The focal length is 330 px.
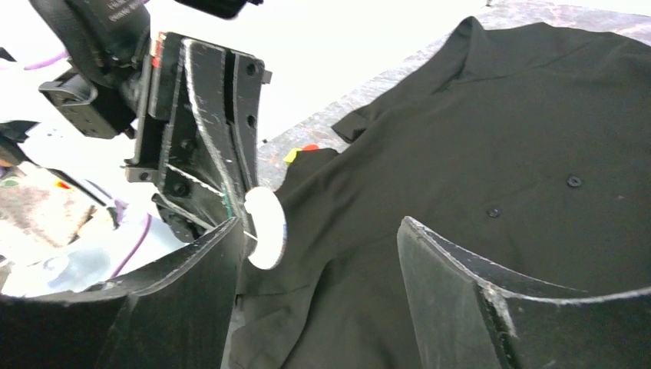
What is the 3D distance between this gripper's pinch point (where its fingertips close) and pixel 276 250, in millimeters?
31

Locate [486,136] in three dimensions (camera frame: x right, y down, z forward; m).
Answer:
(0.232, -0.070, 0.471)

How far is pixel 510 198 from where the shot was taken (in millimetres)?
395

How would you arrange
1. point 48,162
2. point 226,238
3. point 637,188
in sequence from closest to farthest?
point 226,238 < point 637,188 < point 48,162

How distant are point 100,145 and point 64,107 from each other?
6.51 inches

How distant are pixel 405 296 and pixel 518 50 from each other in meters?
0.48

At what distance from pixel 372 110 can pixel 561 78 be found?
0.29 meters

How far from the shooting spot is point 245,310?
0.43m

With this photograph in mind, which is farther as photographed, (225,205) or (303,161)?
(303,161)

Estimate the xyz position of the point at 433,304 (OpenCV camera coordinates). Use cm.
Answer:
(3.4, 3.7, 10.2)

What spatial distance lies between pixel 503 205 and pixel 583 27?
1.337 ft

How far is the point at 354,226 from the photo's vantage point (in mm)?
459

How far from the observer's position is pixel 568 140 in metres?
0.41

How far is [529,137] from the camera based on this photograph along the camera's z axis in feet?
1.45

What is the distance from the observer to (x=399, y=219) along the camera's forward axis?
438mm

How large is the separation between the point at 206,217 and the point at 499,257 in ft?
1.01

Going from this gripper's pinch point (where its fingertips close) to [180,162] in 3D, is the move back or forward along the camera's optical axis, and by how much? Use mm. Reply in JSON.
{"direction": "forward", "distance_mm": 60}

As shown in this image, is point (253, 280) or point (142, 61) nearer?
point (142, 61)

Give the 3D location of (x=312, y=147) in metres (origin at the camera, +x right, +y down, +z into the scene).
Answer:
(-0.022, -0.071, 0.618)

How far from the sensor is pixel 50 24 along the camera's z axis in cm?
21.8

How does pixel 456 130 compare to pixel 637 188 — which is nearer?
pixel 637 188

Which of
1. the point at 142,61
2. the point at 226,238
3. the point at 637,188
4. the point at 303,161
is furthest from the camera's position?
the point at 303,161

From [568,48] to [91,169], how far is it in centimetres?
72.9

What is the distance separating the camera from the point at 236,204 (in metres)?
0.18

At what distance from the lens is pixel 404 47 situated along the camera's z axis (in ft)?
2.61

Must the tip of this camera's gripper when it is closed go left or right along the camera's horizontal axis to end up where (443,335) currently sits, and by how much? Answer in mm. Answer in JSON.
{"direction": "right", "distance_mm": 36}

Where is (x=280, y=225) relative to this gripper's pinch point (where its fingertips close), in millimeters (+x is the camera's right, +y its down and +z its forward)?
(-19, 3, 13)
